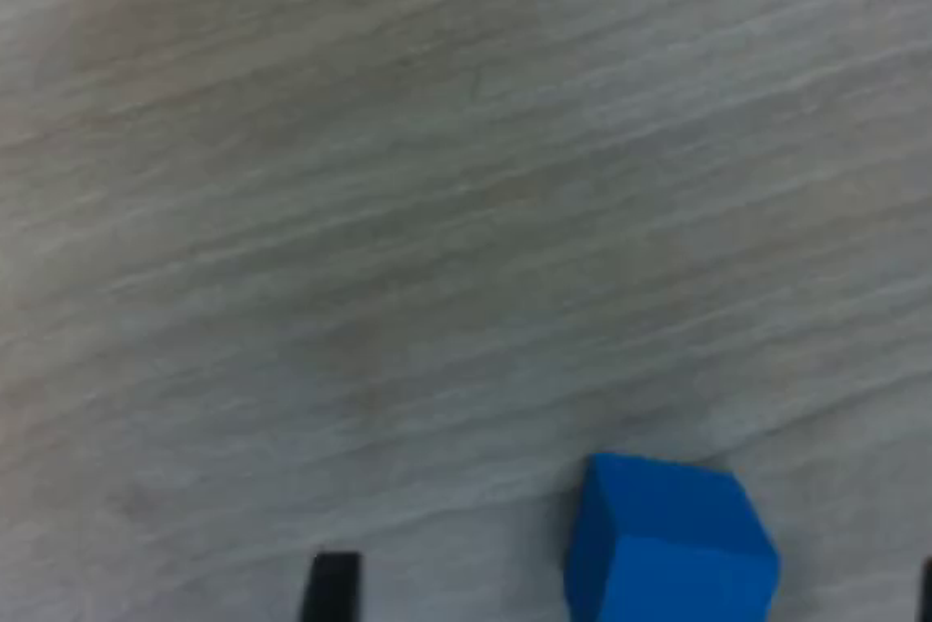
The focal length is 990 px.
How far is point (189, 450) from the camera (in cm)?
17.2
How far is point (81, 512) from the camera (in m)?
0.176
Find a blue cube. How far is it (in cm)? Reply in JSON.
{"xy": [669, 548], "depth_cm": 14.4}
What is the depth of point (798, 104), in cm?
15.5
